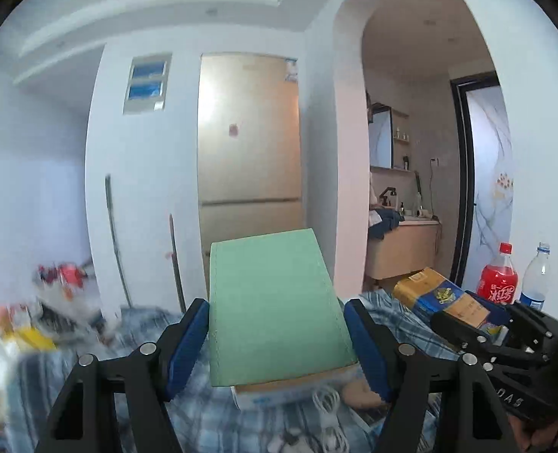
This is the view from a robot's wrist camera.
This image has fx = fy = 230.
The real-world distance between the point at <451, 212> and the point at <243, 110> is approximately 73.4 inches.
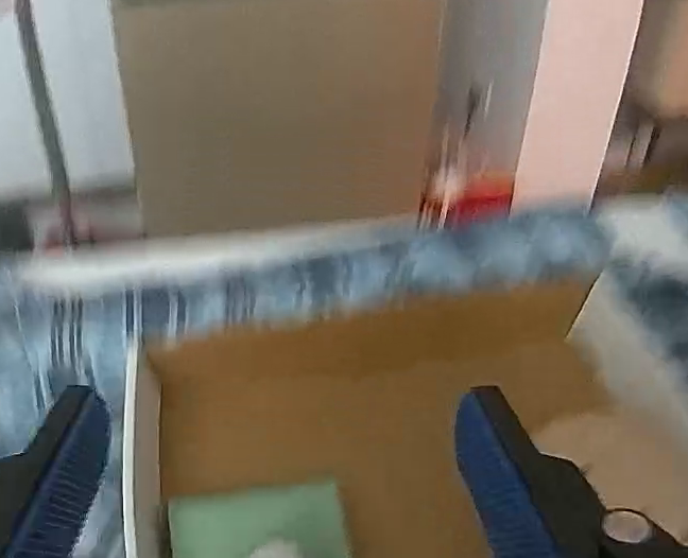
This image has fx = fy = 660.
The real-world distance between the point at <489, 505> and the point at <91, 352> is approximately 11.1 inches.
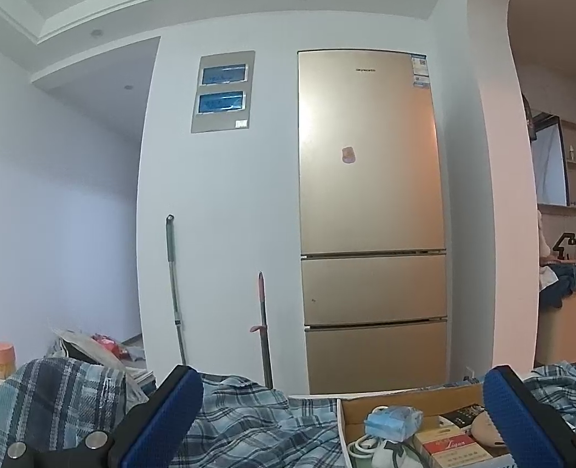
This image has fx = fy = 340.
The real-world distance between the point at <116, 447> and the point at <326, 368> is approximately 45.5 inches.
